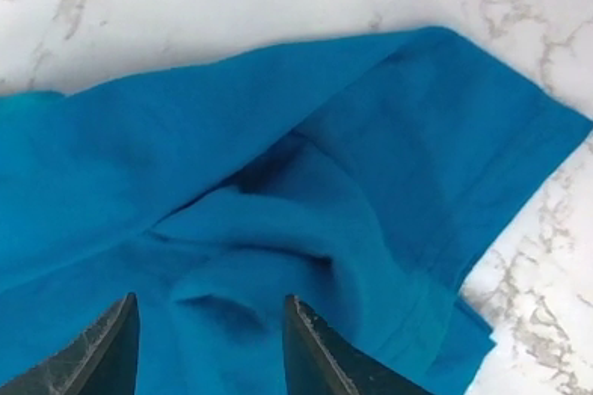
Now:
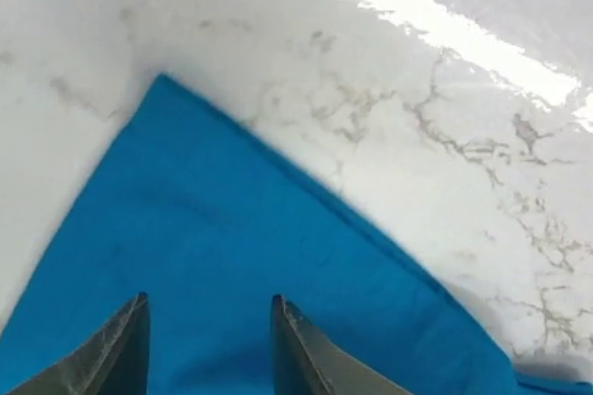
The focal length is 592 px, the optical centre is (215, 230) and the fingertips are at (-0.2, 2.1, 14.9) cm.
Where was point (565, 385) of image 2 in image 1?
[478, 316]
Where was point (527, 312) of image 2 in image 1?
[495, 264]
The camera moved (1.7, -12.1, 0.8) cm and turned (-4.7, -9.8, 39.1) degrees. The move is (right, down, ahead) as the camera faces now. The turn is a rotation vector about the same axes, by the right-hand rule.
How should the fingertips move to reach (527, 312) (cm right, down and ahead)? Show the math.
Same point in image 1: (495, 264)
Lens distortion: small
Without the rotation = (495, 264) rotated by (4.7, 9.8, -39.1) degrees = (563, -21)
Parallax in y = -21 − 312 = -333 px
Pixels from centre = -21 − 230 = -251 px
Depth = (focal length × move down − pixels from centre × move ahead) / parallax = (592 × (-12.1) − (-251) × 0.8) / (-333) = (-7163.2 − (-200.8)) / (-333) = -6962.4 / (-333) = 20.9 cm
Right of the camera = (x − centre x) × depth / focal length = (527 − 215) × 20.9 / 592 = 11.0 cm
Down from the camera = (y − centre y) × depth / focal length = (312 − 230) × 20.9 / 592 = 2.9 cm
From the fingertips = (right, down, depth) − fingertips = (11.0, 2.9, 20.9) − (-0.2, 2.1, 14.9) = (11.2, 0.8, 6.0) cm
If I closed now, would that point be between the fingertips? no
